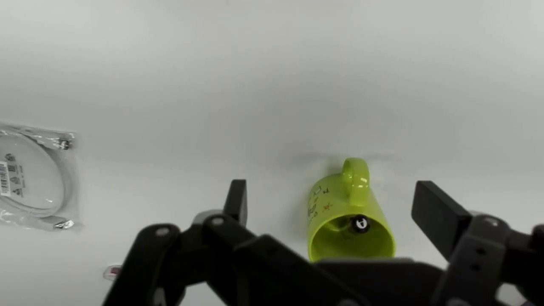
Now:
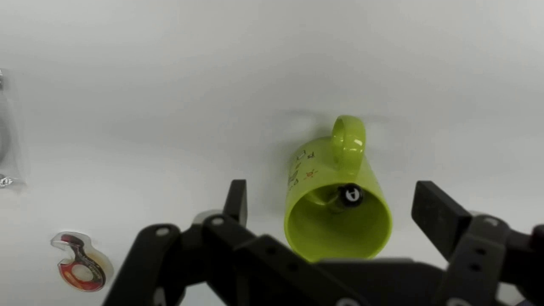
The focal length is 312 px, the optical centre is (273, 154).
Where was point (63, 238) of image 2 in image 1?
[112, 270]
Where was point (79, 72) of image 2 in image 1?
[134, 131]
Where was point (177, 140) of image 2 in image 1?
[213, 182]
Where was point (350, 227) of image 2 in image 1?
[362, 250]
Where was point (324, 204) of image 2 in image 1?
[339, 230]
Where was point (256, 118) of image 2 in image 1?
[278, 161]
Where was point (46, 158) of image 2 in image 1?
[103, 202]
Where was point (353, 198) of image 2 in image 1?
[362, 226]
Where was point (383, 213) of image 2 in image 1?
[388, 238]
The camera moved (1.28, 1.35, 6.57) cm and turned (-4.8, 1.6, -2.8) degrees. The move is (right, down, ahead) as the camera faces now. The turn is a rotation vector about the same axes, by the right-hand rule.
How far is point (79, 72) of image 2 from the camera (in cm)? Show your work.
In image 1: (134, 131)
Lens distortion: small
Corrected for the turn = (134, 131) rotated by (4.8, -1.6, 2.8) degrees = (124, 97)
Shift in x = 124 − 79 = 45 px
Pixels from centre = 124 − 273 = -149 px
Depth = (focal length × move right − pixels from centre × move ahead) / shift = (312 × 1.28 − (-149) × 6.57) / 45 = (399.36 − (-978.93)) / 45 = 1378.29 / 45 = 30.6 cm
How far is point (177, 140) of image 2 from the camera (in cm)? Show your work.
In image 1: (213, 182)
Lens distortion: small
Corrected for the turn = (213, 182) rotated by (4.8, -1.6, 2.8) degrees = (203, 153)
Shift in x = 203 − 177 = 26 px
Pixels from centre = 203 − 273 = -70 px
Depth = (focal length × move right − pixels from centre × move ahead) / shift = (312 × 1.28 − (-70) × 6.57) / 26 = (399.36 − (-459.9)) / 26 = 859.26 / 26 = 33.0 cm
